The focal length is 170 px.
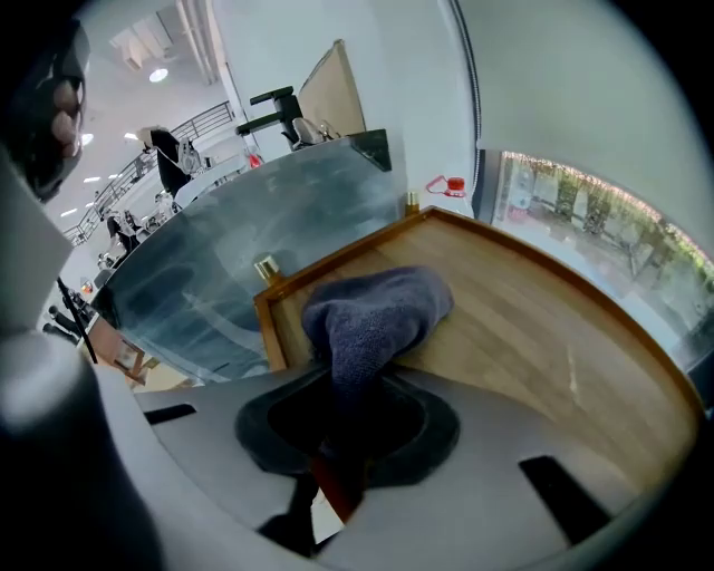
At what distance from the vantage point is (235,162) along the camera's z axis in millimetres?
1066

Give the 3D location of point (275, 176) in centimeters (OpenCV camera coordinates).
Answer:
(-9.1, -11.8, 16.5)

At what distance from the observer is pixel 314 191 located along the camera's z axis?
0.642 feet

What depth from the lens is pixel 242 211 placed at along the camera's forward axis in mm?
166

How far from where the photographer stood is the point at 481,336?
0.375ft

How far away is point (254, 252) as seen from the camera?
0.648 ft

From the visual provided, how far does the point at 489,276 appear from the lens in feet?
0.502

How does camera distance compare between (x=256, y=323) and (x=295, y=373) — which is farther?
(x=256, y=323)

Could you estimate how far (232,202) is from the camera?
155mm

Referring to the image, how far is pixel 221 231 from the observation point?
0.537 feet

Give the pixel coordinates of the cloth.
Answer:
(374, 308)

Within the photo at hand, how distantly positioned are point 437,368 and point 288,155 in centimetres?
25.2

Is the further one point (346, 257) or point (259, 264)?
point (346, 257)

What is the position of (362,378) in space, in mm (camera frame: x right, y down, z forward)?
(4, 53, 83)

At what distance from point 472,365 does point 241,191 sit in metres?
0.272

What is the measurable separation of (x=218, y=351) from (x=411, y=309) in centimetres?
32.4

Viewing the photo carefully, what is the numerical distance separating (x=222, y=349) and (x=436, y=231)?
39.9 cm

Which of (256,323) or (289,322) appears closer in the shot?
(289,322)
